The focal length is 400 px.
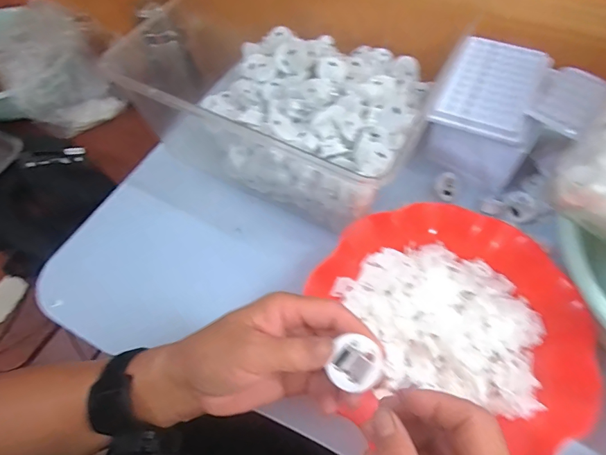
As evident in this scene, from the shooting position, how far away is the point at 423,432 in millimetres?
234

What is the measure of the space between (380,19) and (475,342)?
0.50 meters

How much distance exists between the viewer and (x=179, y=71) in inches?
26.45

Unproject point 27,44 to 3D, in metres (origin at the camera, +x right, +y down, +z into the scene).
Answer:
(-0.476, -0.317, 0.696)

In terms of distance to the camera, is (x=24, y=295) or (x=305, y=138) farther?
(x=24, y=295)

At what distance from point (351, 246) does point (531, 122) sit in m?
0.22

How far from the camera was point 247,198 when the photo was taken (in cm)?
46.4

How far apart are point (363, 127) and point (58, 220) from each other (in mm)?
518

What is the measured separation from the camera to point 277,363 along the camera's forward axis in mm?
245

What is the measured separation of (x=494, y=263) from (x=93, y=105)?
2.528 ft

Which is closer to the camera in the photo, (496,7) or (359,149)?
(359,149)

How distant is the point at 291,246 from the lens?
46.2 cm

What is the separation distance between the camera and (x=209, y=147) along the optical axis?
489 mm

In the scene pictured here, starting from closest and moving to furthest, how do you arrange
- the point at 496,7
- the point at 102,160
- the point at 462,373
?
the point at 462,373, the point at 496,7, the point at 102,160

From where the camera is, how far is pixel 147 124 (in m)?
0.80

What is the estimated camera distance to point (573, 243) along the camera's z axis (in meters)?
0.33

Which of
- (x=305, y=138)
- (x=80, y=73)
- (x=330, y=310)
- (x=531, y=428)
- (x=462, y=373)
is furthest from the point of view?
(x=80, y=73)

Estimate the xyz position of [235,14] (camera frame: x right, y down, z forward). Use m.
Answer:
(-0.111, -0.347, 0.659)

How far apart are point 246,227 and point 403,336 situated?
0.22 meters

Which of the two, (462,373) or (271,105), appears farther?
(271,105)

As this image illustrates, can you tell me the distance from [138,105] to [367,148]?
1.800 feet

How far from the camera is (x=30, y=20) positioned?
0.70 metres

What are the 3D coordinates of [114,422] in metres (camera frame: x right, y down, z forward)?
(-0.127, 0.131, 0.271)
